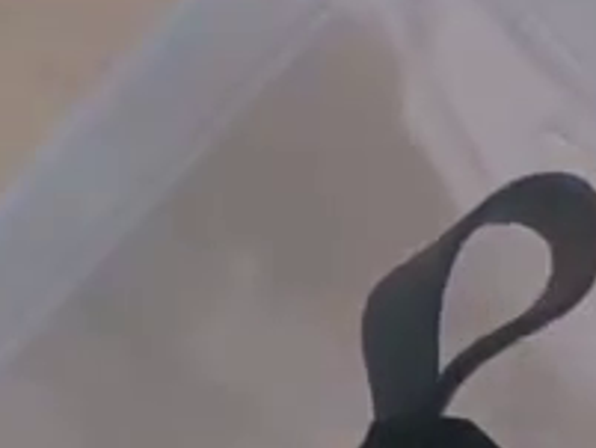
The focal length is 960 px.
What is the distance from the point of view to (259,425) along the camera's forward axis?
200 mm

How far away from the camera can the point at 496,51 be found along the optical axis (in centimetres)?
18.6

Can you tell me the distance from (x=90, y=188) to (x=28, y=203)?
13mm

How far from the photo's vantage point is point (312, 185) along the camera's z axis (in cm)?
19.1

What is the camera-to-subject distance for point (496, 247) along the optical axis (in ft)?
0.627

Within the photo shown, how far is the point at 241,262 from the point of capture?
7.65 inches

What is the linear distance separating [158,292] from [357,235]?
42mm

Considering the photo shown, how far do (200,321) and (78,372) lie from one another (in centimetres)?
2.8

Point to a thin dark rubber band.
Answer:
(484, 295)

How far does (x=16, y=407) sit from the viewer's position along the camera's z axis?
0.201 meters

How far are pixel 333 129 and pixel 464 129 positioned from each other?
0.083 ft

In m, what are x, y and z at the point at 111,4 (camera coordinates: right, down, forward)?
(-0.035, -0.041, 0.187)

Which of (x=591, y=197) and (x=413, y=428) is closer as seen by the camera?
(x=413, y=428)

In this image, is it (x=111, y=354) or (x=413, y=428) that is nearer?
(x=413, y=428)

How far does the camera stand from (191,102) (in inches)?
7.46

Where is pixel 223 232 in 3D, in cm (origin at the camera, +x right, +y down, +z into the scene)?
(-1.5, 0.2, 19.3)

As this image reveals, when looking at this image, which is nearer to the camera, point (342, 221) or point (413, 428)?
point (413, 428)

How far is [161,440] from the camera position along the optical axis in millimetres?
201
